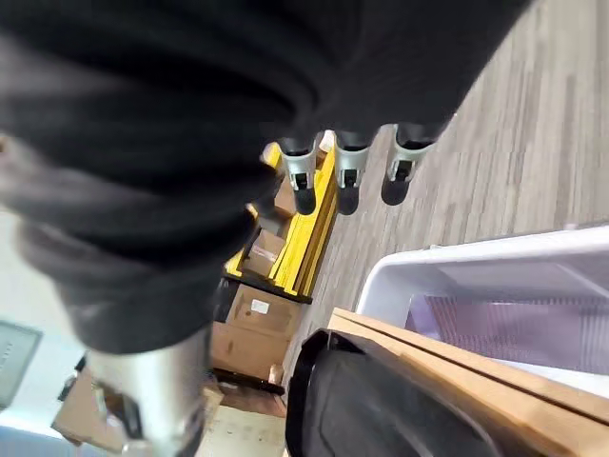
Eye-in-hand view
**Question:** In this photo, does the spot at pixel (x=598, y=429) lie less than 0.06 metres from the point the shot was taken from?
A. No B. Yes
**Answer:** A. No

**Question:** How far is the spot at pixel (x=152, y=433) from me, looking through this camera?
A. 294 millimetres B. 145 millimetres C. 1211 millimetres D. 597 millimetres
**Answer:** B. 145 millimetres

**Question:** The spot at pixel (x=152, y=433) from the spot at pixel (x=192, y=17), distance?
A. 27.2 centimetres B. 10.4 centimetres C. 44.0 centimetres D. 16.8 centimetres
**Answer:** D. 16.8 centimetres

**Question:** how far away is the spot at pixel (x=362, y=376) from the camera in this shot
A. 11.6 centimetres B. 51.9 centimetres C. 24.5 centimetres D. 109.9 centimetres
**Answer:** C. 24.5 centimetres

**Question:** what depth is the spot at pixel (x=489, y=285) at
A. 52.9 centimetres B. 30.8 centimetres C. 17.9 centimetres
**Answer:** B. 30.8 centimetres

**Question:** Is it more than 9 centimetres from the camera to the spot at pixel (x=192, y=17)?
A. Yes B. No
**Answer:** B. No

